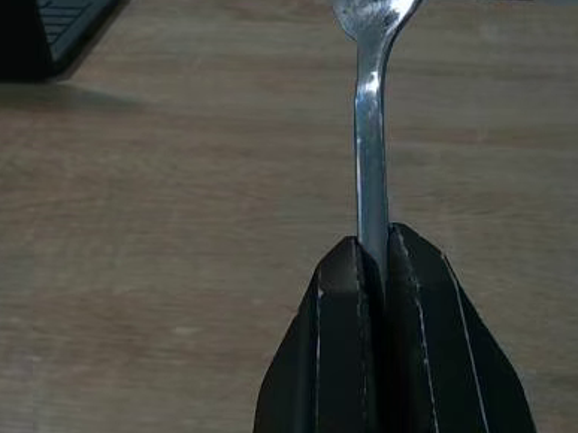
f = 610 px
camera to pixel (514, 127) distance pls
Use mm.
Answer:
~367 mm.
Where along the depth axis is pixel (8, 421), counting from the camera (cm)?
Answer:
~22.6 cm.
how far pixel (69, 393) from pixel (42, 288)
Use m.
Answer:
~0.058 m.
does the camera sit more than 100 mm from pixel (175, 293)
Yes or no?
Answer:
Yes.
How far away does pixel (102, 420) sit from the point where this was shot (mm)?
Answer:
~225 mm.
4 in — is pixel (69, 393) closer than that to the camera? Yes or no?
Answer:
No.
